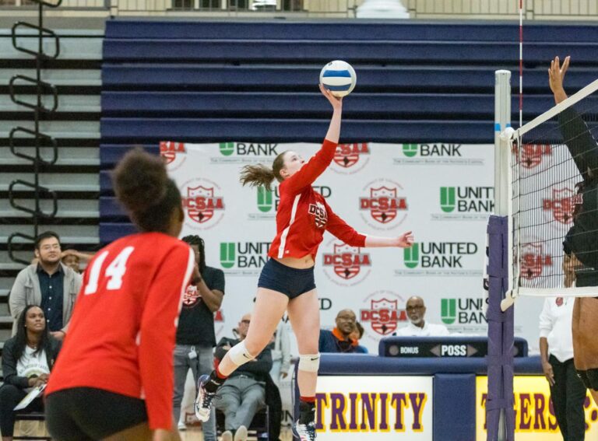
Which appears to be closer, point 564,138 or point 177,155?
point 564,138

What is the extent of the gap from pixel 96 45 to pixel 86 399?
17898 millimetres

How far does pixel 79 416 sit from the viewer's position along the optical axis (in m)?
5.92

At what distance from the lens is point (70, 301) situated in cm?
1787

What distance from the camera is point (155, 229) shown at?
639 cm

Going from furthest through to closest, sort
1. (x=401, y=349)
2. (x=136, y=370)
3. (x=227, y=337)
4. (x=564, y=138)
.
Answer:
(x=227, y=337) → (x=401, y=349) → (x=564, y=138) → (x=136, y=370)

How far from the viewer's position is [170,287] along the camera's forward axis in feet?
19.7

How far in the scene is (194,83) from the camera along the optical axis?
23.3 metres

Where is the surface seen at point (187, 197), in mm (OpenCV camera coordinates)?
(-1313, -275, 22067)

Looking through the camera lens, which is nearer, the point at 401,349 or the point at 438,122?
the point at 401,349

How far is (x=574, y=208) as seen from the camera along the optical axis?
37.8ft

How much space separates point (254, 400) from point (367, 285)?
454cm

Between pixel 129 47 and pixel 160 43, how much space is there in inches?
15.4

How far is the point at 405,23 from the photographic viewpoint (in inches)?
934

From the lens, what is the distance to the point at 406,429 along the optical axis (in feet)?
49.7

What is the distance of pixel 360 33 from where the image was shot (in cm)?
2361

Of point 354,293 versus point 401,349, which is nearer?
point 401,349

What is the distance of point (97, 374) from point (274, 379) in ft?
46.6

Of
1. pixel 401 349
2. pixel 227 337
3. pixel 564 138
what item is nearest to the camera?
pixel 564 138

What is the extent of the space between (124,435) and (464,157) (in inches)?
655

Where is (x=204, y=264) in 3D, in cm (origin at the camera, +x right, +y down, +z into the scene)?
(-88, 41, 1753)

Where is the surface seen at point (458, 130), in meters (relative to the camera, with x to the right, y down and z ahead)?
(1.95, -1.11, 22.98)

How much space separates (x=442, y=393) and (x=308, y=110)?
8625 mm
